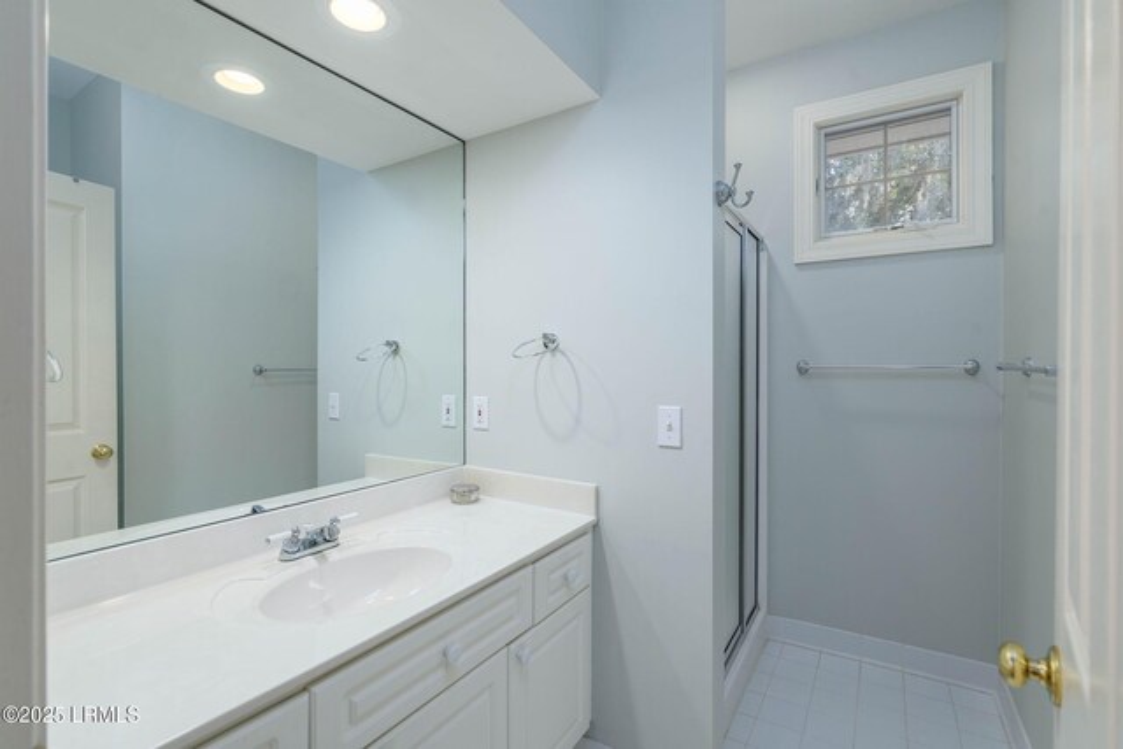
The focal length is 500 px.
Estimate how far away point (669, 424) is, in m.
1.531
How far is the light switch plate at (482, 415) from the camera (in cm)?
191.4
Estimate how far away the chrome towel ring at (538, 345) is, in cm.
177.4
